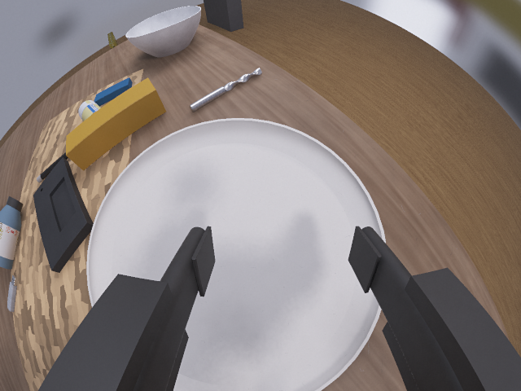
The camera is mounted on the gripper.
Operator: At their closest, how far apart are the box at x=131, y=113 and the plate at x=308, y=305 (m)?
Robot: 0.060 metres
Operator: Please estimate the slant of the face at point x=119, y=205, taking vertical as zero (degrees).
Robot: 68°
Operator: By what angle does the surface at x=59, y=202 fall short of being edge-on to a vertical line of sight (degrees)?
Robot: 90°
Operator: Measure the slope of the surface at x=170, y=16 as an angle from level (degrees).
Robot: 72°
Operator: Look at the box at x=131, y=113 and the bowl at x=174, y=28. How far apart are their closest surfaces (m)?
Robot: 0.109 metres
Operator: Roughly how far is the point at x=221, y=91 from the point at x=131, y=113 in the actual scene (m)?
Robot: 0.111 metres
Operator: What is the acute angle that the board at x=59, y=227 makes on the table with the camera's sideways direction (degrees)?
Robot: 41°
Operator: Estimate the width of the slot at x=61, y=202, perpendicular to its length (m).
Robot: 0.033 metres
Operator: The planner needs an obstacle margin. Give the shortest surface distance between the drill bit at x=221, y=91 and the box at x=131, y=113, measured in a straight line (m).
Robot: 0.033 metres
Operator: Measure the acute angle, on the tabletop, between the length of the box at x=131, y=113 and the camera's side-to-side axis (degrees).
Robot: 36°
